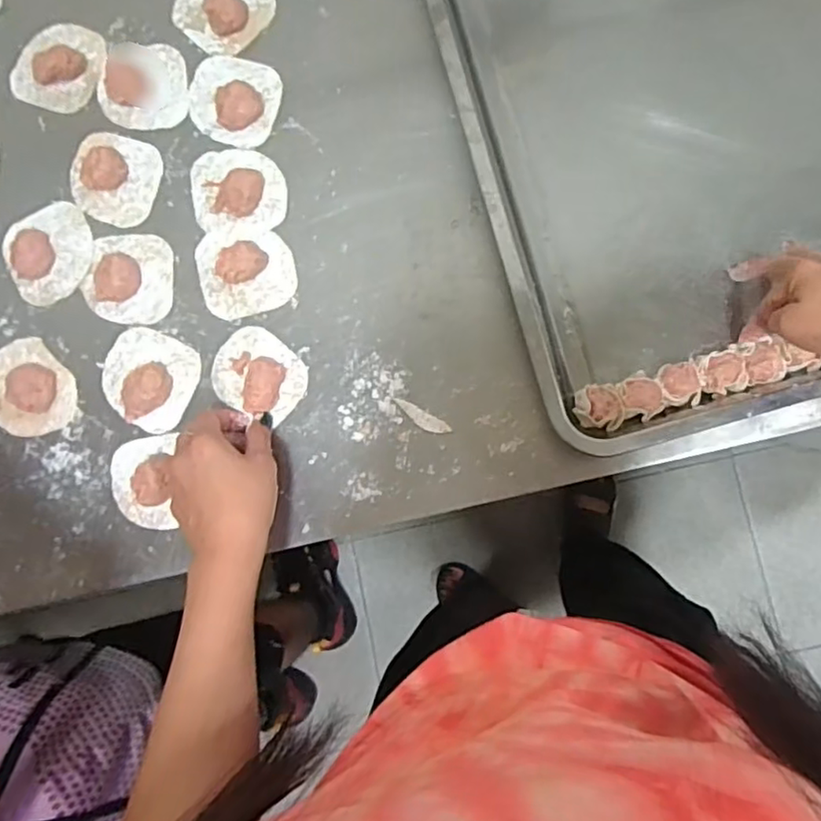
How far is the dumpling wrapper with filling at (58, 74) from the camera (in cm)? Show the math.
Opposite edges: (73, 24), (43, 109)
Actual span ~ 7.9 cm
Span in pixels = sqrt((73 - 43)**2 + (109 - 24)**2) = 90 px
Focal length ~ 630 px
Depth = focal length * actual span / span in pixels = 630 * 7.9 / 90 = 55.3 cm
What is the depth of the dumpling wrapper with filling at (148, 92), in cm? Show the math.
Opposite edges: (97, 87), (188, 87)
Actual span ~ 7.9 cm
Span in pixels = 188 - 97 = 91 px
Depth = focal length * actual span / span in pixels = 630 * 7.9 / 91 = 54.7 cm
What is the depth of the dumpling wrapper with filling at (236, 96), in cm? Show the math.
Opposite edges: (189, 95), (283, 95)
Actual span ~ 8.0 cm
Span in pixels = 283 - 189 = 94 px
Depth = focal length * actual span / span in pixels = 630 * 8.0 / 94 = 53.6 cm
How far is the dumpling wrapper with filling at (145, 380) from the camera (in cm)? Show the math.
Opposite edges: (169, 336), (126, 422)
Actual span ~ 7.8 cm
Span in pixels = sqrt((169 - 126)**2 + (422 - 336)**2) = 96 px
Depth = focal length * actual span / span in pixels = 630 * 7.8 / 96 = 51.2 cm
